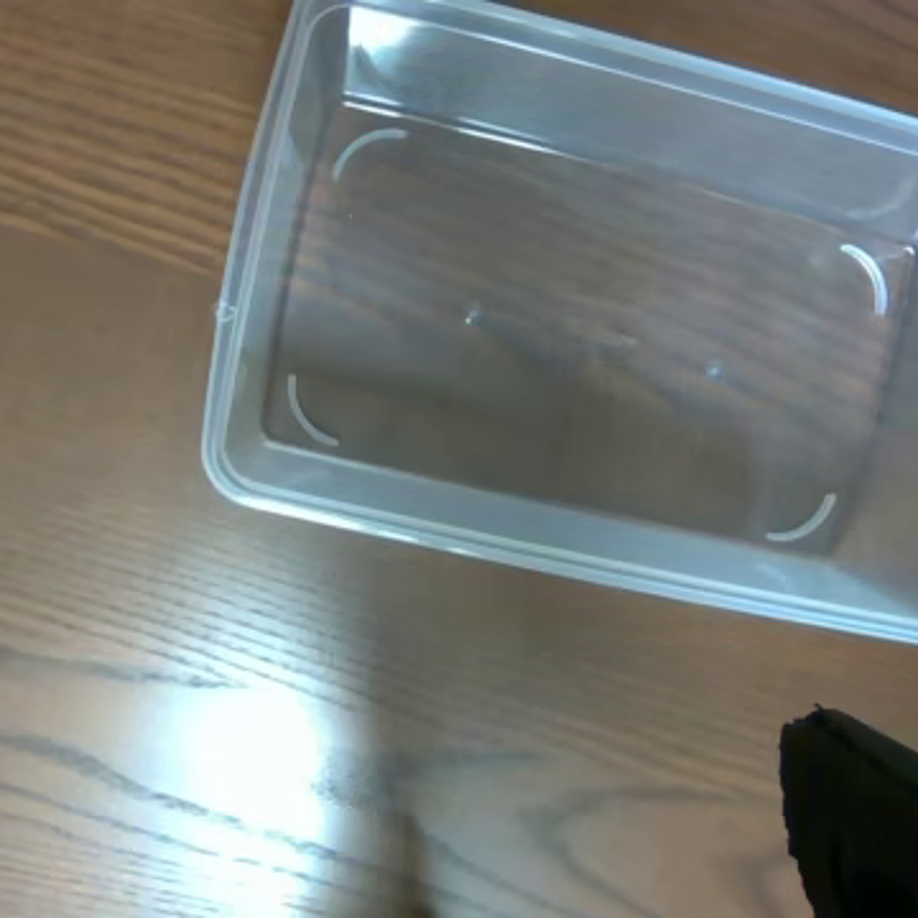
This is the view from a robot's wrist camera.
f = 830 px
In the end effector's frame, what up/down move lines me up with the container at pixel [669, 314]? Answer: down: 4.0 cm
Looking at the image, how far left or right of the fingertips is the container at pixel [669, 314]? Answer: right: 13.8 cm
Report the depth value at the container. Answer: 39.8 cm
